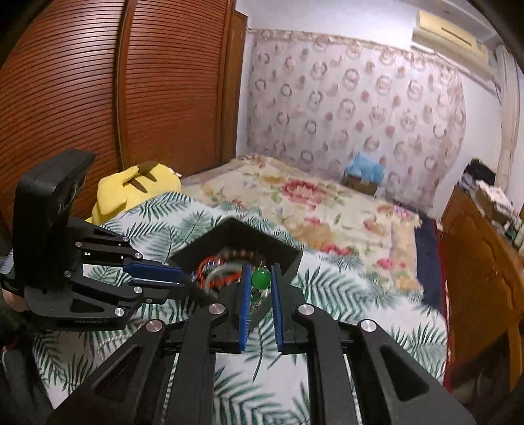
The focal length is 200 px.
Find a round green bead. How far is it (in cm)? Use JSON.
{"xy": [261, 279], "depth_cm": 12.3}
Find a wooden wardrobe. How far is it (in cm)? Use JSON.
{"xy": [121, 80], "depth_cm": 55.2}
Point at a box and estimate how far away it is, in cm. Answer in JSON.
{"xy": [232, 233], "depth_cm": 32.1}
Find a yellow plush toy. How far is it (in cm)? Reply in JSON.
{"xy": [121, 191], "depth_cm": 58.0}
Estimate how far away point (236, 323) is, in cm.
7.5
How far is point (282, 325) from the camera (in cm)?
7.3
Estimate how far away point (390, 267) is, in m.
0.692
